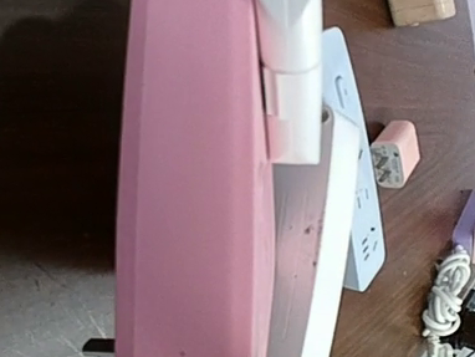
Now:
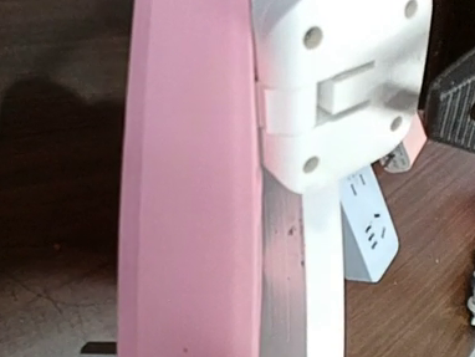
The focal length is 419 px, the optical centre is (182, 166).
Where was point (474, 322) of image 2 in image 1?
[425, 334]
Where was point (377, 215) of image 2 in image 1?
[372, 229]
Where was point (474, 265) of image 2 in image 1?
[432, 280]
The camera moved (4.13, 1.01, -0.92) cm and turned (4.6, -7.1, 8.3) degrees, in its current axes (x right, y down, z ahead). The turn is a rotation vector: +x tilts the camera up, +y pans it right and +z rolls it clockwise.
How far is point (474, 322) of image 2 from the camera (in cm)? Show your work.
Same point in image 1: (425, 334)
Lens distortion: too large to triangulate
Depth ~ 38.4 cm
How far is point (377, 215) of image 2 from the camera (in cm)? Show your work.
Same point in image 1: (372, 229)
Lens distortion: too large to triangulate
Depth ~ 25.2 cm
